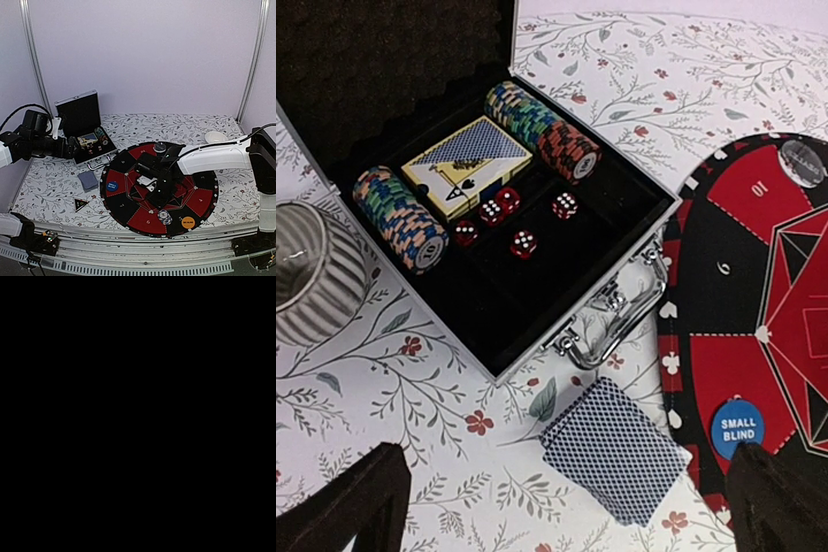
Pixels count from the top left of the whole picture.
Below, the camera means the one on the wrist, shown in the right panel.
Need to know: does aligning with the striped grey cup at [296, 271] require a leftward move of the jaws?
Yes
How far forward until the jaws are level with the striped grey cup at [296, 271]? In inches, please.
Roughly 7.3 in
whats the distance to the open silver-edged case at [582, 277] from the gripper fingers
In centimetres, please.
Roughly 18.2 cm
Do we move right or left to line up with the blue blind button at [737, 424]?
Right
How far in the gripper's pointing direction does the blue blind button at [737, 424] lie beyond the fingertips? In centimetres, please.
Roughly 13.0 cm
